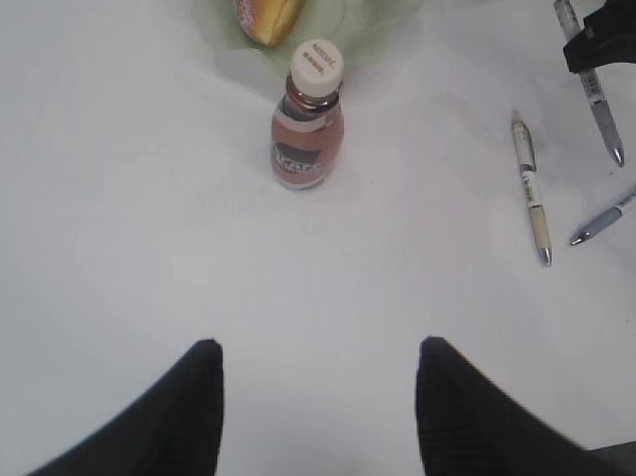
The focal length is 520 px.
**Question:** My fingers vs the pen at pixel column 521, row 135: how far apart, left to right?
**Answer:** right by 193 mm

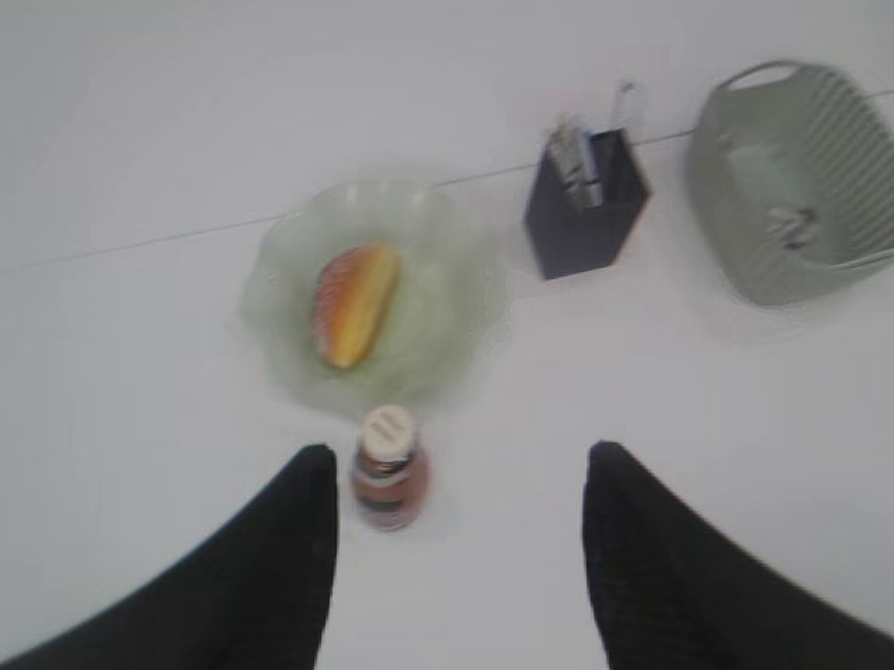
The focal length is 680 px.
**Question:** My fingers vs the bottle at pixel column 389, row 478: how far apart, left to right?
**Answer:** left by 41 mm

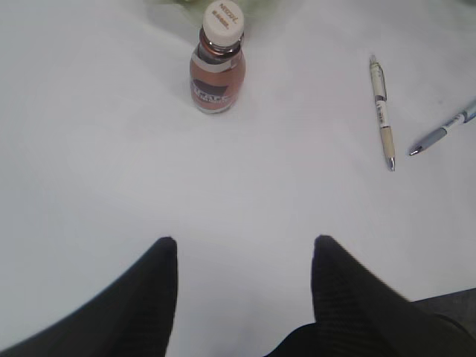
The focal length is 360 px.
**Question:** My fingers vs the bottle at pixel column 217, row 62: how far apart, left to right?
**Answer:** left by 22 mm

